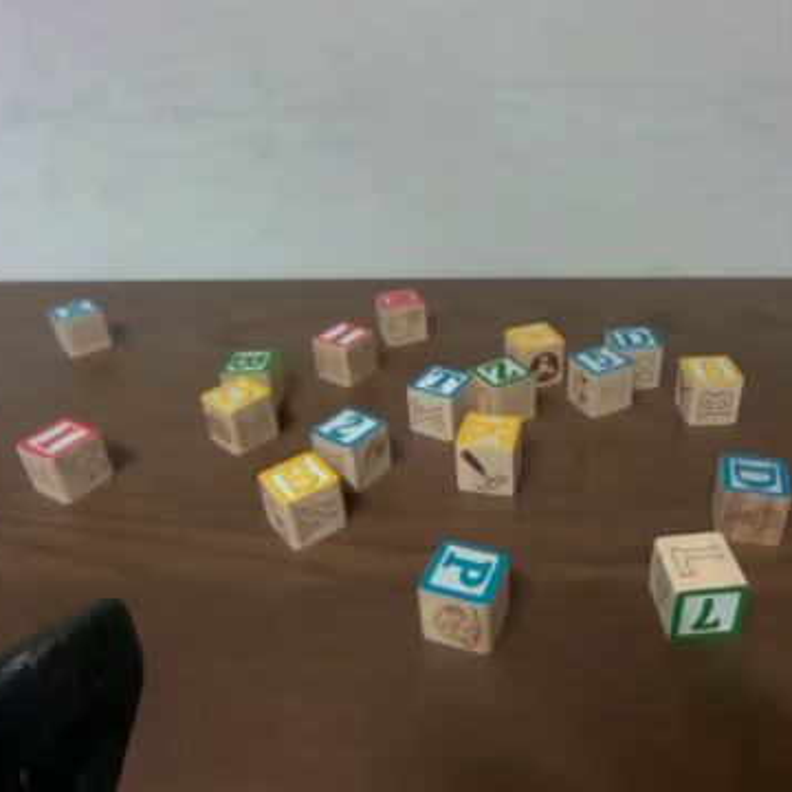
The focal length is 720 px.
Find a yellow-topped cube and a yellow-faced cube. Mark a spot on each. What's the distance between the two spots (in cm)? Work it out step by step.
Yellow-topped cube: pixel (487, 441), depth ≈ 36.7 cm
Yellow-faced cube: pixel (302, 491), depth ≈ 33.7 cm
Gap in the image plane ≈ 9.0 cm
Depth gap = 36.7 − 33.7 = 3.0 cm
Distance = √(gap in the image plane² + depth gap²) = √(9.0² + 3.0²) = 9.5 cm
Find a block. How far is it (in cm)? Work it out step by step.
Location: (463, 590)
Edge pixels: (451, 646), (476, 546)
Apparent span = √((476 − 451)² + (646 − 546)²) = 103 px
True span ≈ 4.2 cm
Depth = focal length × true span ÷ apparent span = 720 × 4.2 ÷ 103 = 29.4 cm
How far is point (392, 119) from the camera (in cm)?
55.9
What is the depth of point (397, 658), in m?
0.292
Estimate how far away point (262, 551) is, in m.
0.346
